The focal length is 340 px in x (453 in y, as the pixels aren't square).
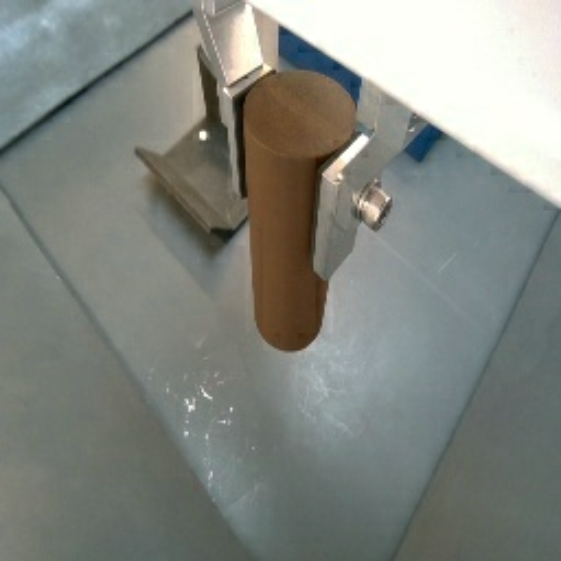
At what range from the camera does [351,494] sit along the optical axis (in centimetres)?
27.5

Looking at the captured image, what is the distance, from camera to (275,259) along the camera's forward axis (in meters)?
0.140

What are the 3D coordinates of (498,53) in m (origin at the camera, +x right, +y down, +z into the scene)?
(0.038, -0.029, 0.057)

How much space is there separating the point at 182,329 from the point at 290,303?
198 millimetres

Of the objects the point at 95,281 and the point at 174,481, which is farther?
the point at 95,281

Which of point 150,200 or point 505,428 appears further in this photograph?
point 150,200

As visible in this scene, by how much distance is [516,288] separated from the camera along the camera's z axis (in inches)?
13.48

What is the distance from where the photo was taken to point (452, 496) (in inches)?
10.06

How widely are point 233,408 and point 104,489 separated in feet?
0.358

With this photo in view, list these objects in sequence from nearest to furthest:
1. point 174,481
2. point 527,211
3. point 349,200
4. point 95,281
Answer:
point 349,200
point 174,481
point 95,281
point 527,211

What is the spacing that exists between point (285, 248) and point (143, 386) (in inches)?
9.00

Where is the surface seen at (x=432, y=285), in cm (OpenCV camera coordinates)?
(16.0, 0.4, 34.3)

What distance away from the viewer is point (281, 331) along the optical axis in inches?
6.73

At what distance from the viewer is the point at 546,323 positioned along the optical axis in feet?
0.970

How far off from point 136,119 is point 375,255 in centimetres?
32.1

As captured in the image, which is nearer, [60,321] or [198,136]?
[60,321]

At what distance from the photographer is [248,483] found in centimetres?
27.9

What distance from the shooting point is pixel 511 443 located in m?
0.252

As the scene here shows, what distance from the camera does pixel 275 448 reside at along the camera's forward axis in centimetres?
28.8

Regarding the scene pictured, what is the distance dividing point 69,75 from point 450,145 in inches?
19.23

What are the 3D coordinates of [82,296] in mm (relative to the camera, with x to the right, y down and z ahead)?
(-193, 13, 342)

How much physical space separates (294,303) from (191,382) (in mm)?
185

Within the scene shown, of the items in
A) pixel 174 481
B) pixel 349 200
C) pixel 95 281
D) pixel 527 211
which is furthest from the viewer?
pixel 527 211
